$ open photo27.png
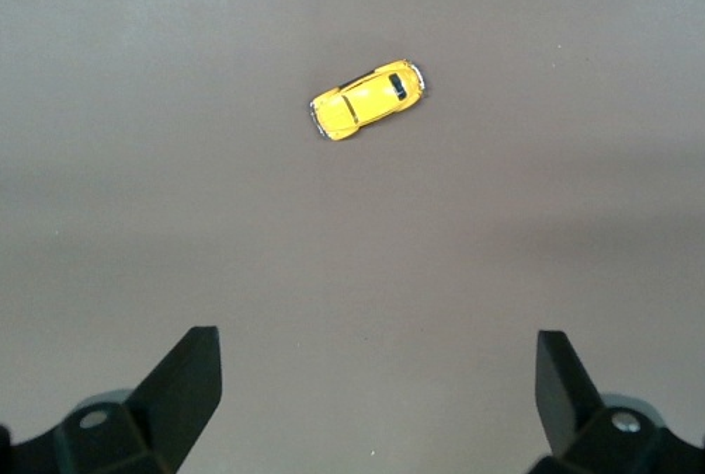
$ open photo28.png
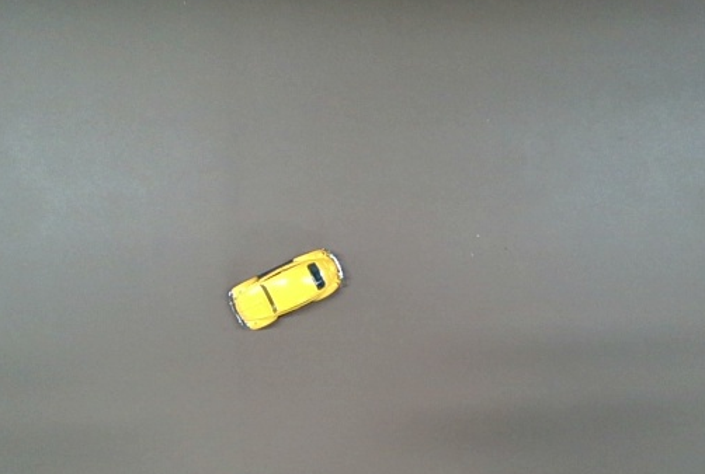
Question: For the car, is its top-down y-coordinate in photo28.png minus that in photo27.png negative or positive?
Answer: Positive.

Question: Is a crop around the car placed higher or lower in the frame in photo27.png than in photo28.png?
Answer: Higher.

